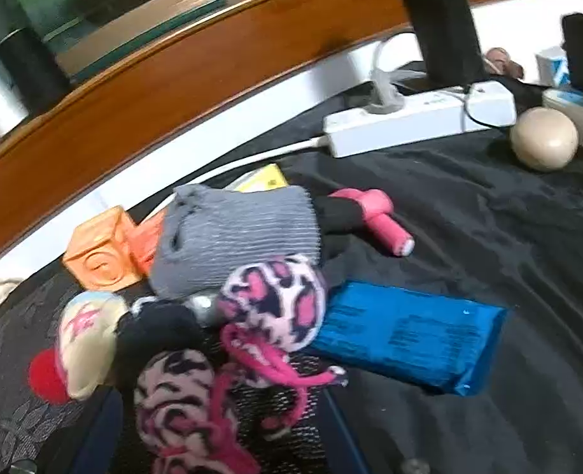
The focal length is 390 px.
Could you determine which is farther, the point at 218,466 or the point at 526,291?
the point at 526,291

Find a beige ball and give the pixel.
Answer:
(545,137)

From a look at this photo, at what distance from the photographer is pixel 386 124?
335 millimetres

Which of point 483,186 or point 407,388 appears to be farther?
point 483,186

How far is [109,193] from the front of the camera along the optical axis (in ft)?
1.47

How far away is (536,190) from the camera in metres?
0.23

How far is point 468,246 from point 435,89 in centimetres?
22.0

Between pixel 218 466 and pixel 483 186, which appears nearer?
pixel 218 466

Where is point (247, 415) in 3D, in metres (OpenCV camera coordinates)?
(-0.020, 0.087, 0.178)

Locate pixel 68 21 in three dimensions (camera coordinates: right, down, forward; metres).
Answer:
(-0.728, -0.801, 1.067)

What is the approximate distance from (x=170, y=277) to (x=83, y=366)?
0.233ft

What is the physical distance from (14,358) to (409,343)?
34.3 centimetres

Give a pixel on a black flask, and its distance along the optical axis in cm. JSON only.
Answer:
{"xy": [436, 3], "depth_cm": 30.0}

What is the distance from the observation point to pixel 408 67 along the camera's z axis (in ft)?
1.64

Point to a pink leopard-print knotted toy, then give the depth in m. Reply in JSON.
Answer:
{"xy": [188, 429], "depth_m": 0.131}

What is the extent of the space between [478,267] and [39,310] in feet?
1.27

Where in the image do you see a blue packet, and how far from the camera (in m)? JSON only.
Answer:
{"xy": [404, 340], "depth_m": 0.164}

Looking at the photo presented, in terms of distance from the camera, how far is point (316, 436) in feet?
0.52

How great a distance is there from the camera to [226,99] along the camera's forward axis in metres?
0.46

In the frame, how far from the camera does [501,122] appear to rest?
12.06 inches

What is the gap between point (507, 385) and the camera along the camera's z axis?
0.481 ft
